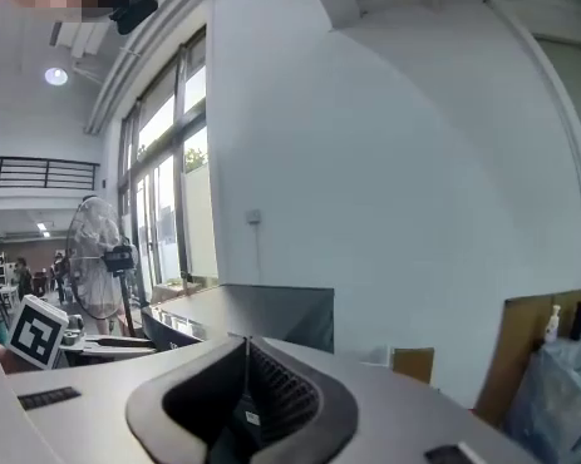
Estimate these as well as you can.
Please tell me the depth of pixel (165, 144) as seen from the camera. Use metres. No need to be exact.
2.12 m.

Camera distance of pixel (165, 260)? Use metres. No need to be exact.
2.25 m.

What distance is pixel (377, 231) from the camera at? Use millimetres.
890 mm.

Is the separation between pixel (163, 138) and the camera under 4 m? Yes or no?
Yes.

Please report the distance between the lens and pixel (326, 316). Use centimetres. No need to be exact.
62 cm.

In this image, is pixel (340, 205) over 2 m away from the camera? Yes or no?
No.

